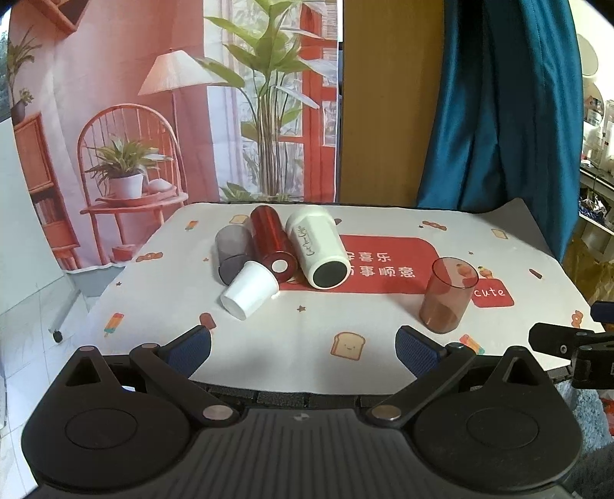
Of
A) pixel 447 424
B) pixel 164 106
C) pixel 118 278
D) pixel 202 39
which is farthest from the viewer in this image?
pixel 164 106

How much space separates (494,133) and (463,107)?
9.3 cm

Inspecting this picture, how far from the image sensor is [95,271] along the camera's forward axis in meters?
1.013

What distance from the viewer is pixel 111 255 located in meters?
0.975

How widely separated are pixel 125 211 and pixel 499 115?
3.804 feet

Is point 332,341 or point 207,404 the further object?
point 332,341

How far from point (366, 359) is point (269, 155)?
0.696 meters

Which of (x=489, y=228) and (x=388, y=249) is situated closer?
(x=388, y=249)

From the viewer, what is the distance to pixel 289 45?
2.123 ft

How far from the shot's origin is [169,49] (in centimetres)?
59.6

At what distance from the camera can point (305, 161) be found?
34.04 inches

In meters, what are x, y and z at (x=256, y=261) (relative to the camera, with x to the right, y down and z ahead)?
(-0.071, 0.002, 0.444)

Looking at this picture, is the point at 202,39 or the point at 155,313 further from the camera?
the point at 202,39

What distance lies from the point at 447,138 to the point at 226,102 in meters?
0.611

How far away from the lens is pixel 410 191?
73.9cm

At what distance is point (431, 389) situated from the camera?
2.66 inches

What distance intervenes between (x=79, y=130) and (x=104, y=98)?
151 millimetres

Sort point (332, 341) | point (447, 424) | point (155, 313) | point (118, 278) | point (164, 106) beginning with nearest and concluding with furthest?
point (447, 424), point (332, 341), point (155, 313), point (118, 278), point (164, 106)

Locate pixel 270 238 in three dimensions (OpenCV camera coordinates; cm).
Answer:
(-5.4, -3.7, 48.6)

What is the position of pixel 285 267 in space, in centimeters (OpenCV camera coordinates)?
(-2.7, 1.2, 45.7)

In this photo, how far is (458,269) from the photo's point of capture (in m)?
0.364

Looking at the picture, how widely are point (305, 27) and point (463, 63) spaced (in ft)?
1.463

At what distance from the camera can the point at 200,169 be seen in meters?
0.848
